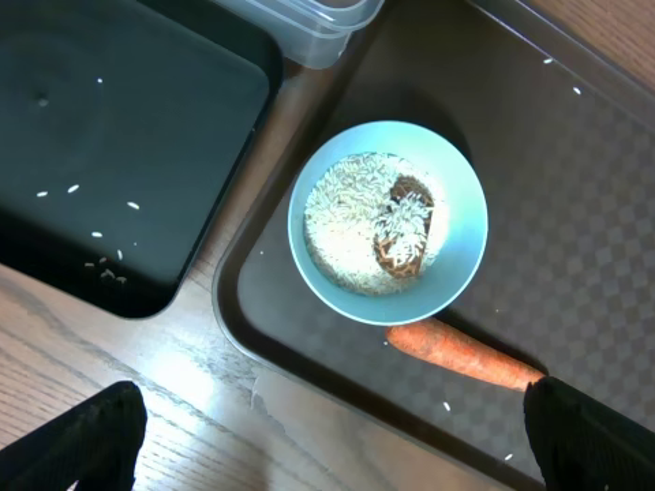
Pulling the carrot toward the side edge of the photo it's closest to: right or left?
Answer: Right.
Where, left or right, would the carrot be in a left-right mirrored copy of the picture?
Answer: Left.
